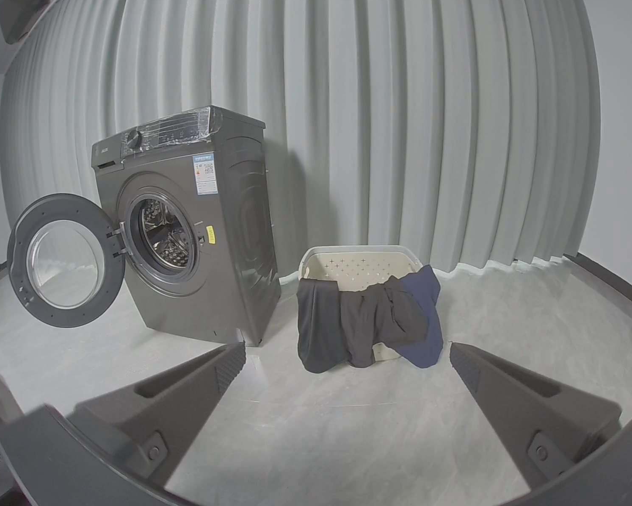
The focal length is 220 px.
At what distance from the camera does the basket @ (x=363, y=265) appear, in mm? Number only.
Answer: 833
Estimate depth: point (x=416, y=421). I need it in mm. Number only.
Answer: 510
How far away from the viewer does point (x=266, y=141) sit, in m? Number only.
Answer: 0.973
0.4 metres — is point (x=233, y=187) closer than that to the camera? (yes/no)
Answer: No.
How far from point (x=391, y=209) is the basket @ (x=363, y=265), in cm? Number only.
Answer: 39.8
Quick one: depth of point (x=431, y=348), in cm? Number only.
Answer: 61.5
